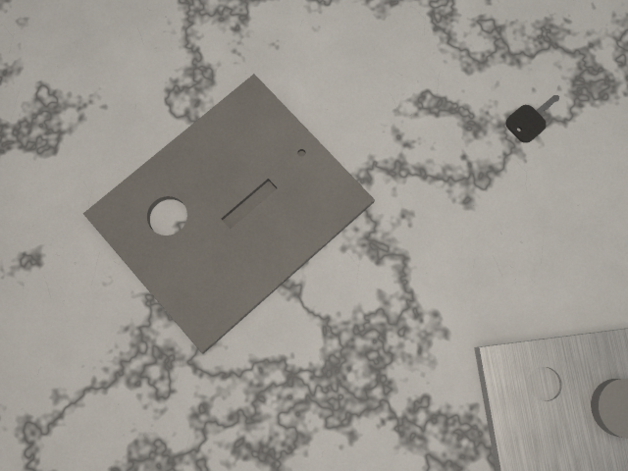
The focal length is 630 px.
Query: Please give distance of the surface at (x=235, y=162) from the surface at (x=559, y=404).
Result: 31 centimetres
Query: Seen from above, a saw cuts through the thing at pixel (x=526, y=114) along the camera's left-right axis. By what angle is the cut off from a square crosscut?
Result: 50°
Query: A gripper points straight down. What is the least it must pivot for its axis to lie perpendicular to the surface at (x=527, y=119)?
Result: 0°
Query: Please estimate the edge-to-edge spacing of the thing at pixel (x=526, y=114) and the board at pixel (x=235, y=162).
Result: 13 centimetres
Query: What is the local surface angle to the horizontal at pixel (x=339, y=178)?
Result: 0°
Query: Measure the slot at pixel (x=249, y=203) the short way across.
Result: 1 centimetre
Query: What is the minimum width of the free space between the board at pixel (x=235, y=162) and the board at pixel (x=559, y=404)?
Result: 14 centimetres
